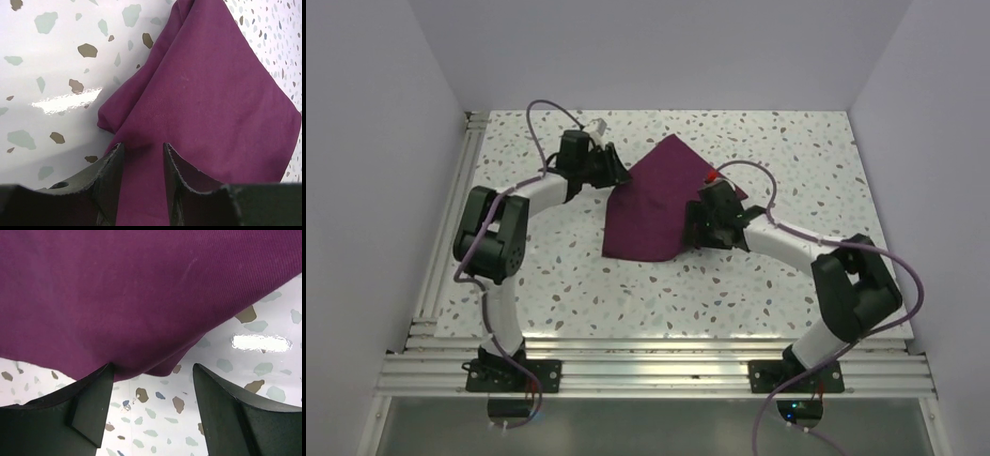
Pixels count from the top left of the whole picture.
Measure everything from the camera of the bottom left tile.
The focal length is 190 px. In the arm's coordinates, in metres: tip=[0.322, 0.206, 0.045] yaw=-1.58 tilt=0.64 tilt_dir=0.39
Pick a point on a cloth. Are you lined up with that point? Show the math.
Cloth: pixel (141, 291)
Going straight down, the gripper lands at: (153, 368)
Offset right in the image ≈ 0.002 m
Offset up in the image ≈ 0.059 m
Image right, in the arm's axes = (cos(yaw), sin(yaw)) = (cos(-1.58), sin(-1.58)) = (-0.009, -1.000)
Image up, in the arm's axes = (-sin(yaw), cos(yaw)) = (1.000, -0.009)
Move = offset right · image right + offset up · image up = 0.002 · (-0.009, -1.000) + 0.059 · (1.000, -0.009) = (0.059, -0.003) m
Target = tip + move = (0.322, 0.206) + (0.059, -0.003) = (0.381, 0.203) m
Distance to move = √(0.059² + (-0.003)²) = 0.059 m
Lined up (within 0.02 m)? 0.059 ≥ 0.02, so no
